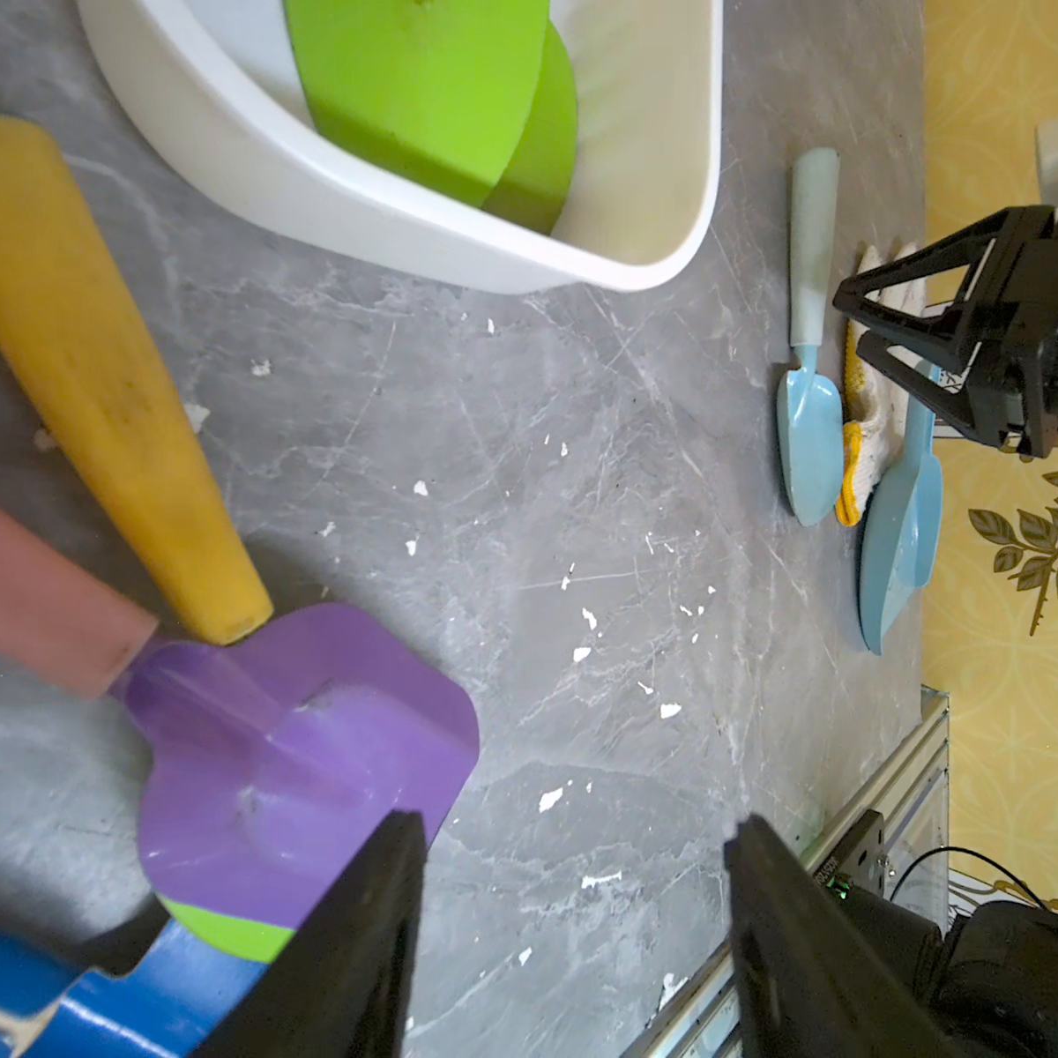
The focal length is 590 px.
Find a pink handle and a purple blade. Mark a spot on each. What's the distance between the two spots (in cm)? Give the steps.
Pink handle: at (51, 619), depth ≈ 10.4 cm
Purple blade: at (304, 729), depth ≈ 13.4 cm
Difference in the image plane ≈ 4.3 cm
Depth difference = 13.4 − 10.4 = 3.0 cm
Total distance = √(difference in the image plane² + depth difference²) = √(4.3² + 3.0²) = 5.2 cm
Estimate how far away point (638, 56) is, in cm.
20.2
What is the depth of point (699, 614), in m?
0.302
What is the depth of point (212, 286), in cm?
14.9
